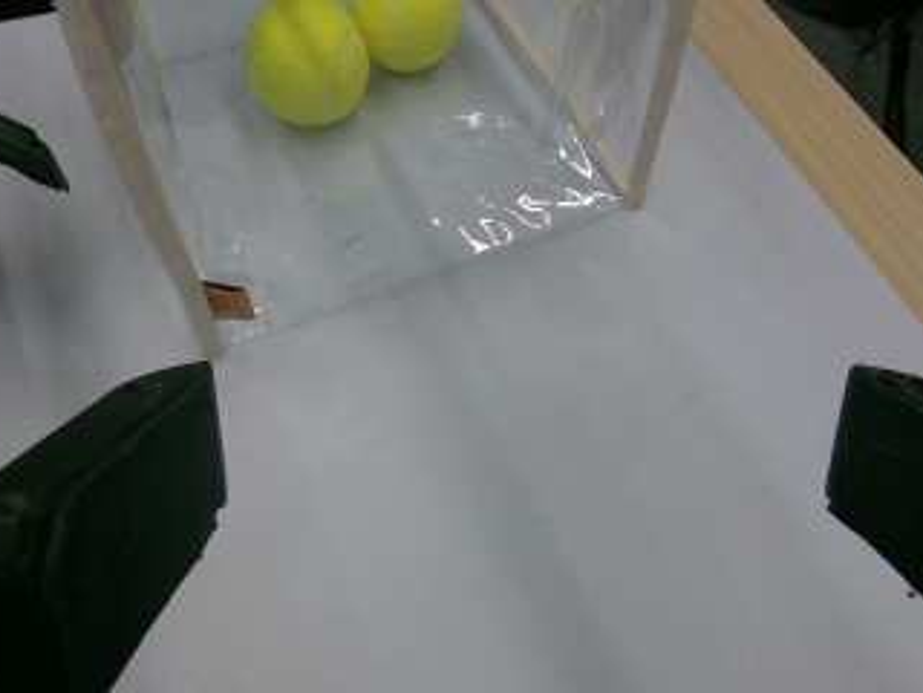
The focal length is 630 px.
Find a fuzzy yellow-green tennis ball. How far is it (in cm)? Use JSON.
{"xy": [304, 47], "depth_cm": 31.4}
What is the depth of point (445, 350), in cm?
31.4
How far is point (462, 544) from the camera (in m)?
0.276
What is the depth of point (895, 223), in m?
0.390
